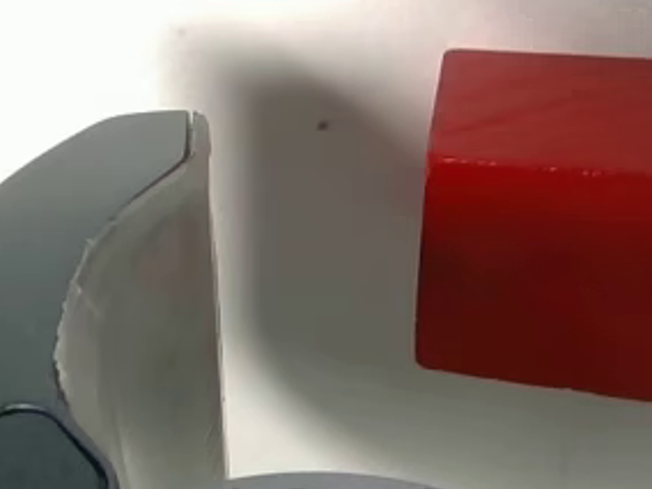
cube position in the image	<572, 221>
pixel <517, 228> camera range (meters)	0.13
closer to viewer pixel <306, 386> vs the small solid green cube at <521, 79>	no small solid green cube in this image
range to pixel <464, 448> (meters)	0.22
